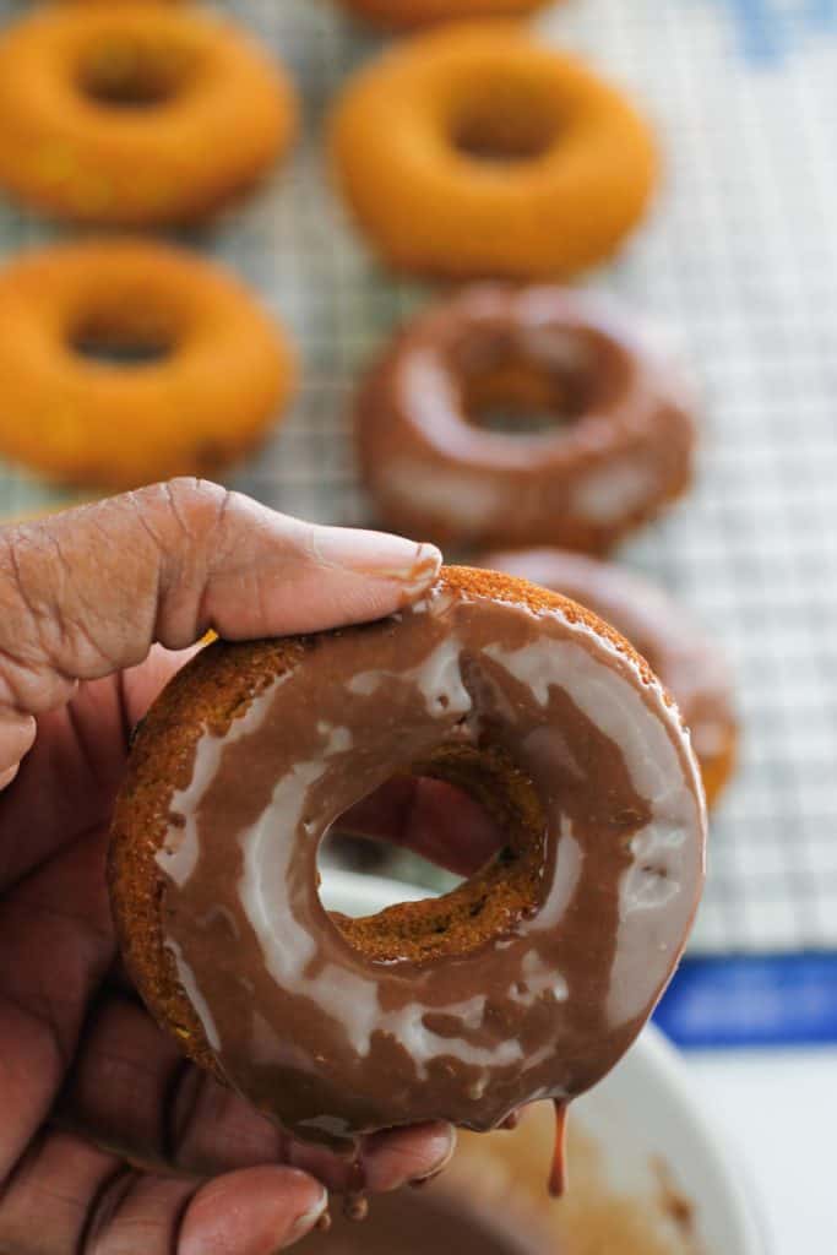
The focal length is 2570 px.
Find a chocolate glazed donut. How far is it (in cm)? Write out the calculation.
Location: (436, 959)
Opposite edges: (131, 959), (693, 764)
Size in the image = sqrt((693 - 131)**2 + (959 - 764)**2) = 595 px
Physical size ~ 7.5 cm
Depth = focal length * physical size / size in the image = 2570 * 7.5 / 595 = 32.4 cm
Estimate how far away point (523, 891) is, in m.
0.334
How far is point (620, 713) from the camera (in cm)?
32.3
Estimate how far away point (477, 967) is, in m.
0.326
